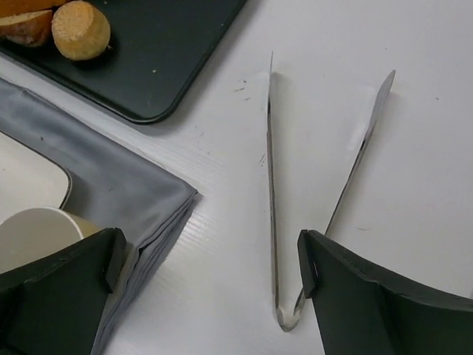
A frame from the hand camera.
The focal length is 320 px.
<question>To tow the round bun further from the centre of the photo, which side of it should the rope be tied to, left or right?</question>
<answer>left</answer>
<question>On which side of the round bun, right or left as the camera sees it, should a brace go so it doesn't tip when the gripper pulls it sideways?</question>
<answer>right</answer>
